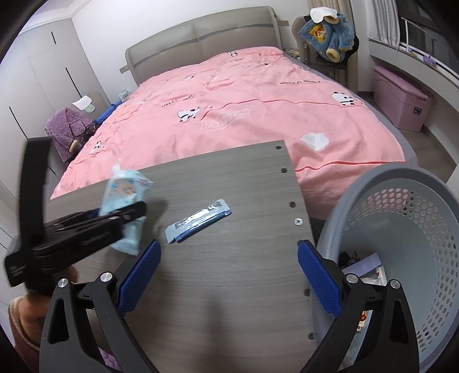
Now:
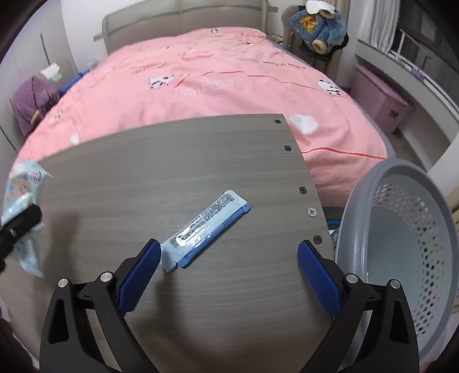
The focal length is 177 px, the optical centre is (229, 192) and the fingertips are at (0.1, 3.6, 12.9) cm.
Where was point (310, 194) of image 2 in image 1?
[298, 207]
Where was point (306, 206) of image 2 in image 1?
[294, 216]
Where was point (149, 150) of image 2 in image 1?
[179, 181]
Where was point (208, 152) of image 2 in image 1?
[221, 180]
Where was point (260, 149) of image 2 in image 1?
[261, 174]
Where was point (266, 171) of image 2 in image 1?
[263, 191]
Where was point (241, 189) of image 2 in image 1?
[240, 207]
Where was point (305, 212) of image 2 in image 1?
[292, 222]
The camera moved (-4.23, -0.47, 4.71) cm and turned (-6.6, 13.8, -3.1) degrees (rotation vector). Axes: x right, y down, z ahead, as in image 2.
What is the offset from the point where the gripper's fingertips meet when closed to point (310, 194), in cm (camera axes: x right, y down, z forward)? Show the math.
In image 1: (298, 207)
Lens distortion: small
With the camera's turn undone = (298, 207) rotated by (6.6, -13.8, 3.1) degrees = (252, 189)
Shift in x = 252 − 310 = -58 px
Pixels from centre = 252 − 229 = 23 px
Depth = (focal length × move right − pixels from centre × move ahead) / shift = (177 × (-4.23) − 23 × 4.71) / (-58) = (-748.71 − 108.33) / (-58) = -857.04 / (-58) = 14.8 cm
Right of the camera ≈ 7.3 cm
Down from the camera ≈ 0.2 cm
From the fingertips = (right, down, depth) − fingertips = (7.3, 0.2, 14.8) − (0.1, 3.6, 12.9) = (7.2, -3.4, 1.9) cm
Between the fingers? no
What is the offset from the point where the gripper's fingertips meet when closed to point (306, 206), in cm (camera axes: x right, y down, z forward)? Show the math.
In image 1: (294, 216)
Lens distortion: small
With the camera's turn undone = (294, 216) rotated by (6.6, -13.8, 3.1) degrees = (248, 197)
Shift in x = 248 − 306 = -58 px
Pixels from centre = 248 − 229 = 19 px
Depth = (focal length × move right − pixels from centre × move ahead) / shift = (177 × (-4.23) − 19 × 4.71) / (-58) = (-748.71 − 89.49) / (-58) = -838.2 / (-58) = 14.5 cm
Right of the camera ≈ 6.8 cm
Down from the camera ≈ 1.2 cm
From the fingertips = (right, down, depth) − fingertips = (6.8, 1.2, 14.5) − (0.1, 3.6, 12.9) = (6.7, -2.4, 1.6) cm
Between the fingers? no
